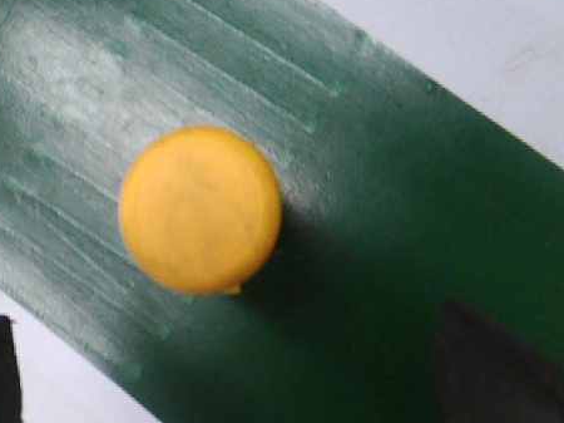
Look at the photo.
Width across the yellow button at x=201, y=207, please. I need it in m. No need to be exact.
0.04 metres
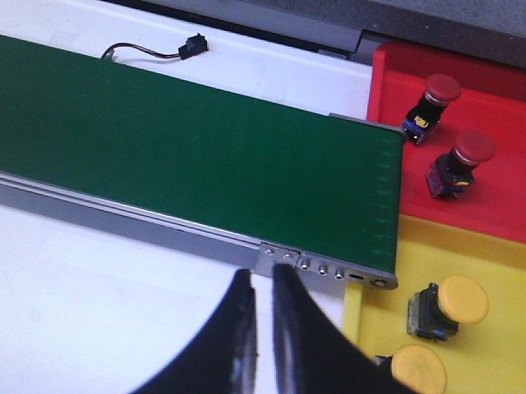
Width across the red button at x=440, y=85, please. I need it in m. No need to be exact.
0.04 metres
